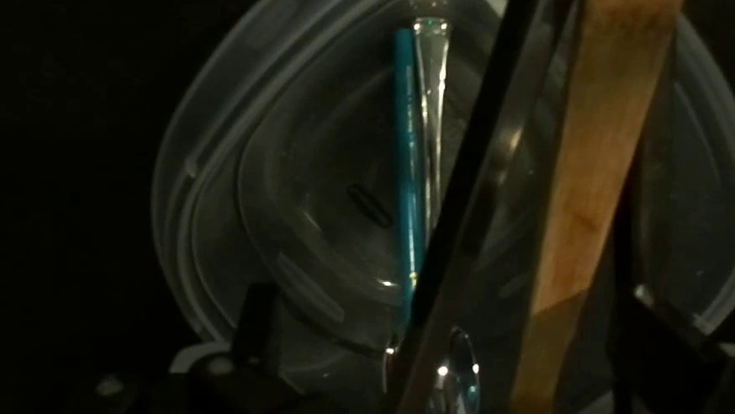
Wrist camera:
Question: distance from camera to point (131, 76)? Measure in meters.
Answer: It's about 0.231 meters away.

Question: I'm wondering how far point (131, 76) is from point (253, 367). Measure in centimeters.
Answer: approx 15.5 centimeters

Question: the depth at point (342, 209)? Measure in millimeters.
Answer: The camera is 257 millimeters from point (342, 209).

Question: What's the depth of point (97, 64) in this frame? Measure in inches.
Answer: Roughly 9.0 inches from the viewpoint.

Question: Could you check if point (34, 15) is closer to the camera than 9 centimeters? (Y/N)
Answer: N

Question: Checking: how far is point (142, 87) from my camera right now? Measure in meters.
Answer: Depth: 0.232 meters.

